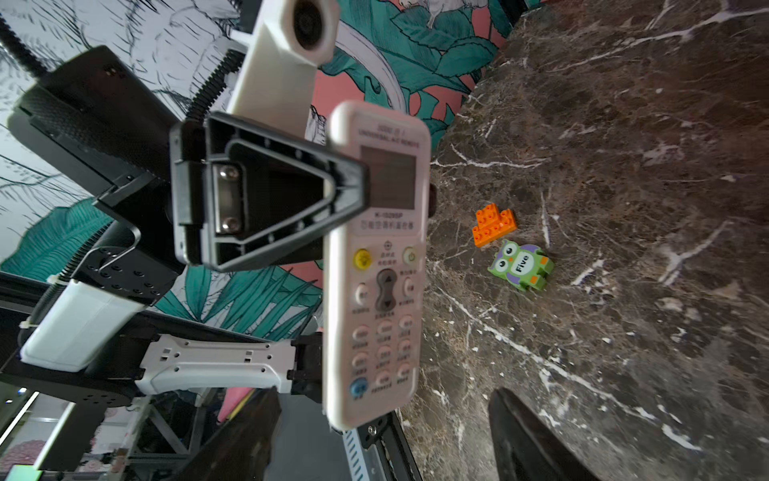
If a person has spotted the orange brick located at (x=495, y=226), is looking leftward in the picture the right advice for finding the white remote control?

Yes.

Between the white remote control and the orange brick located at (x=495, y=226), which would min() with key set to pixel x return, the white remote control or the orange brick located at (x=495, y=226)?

The white remote control.

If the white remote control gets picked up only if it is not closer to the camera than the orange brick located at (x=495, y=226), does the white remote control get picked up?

No.

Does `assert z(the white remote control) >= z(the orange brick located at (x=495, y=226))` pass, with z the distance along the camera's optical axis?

No.

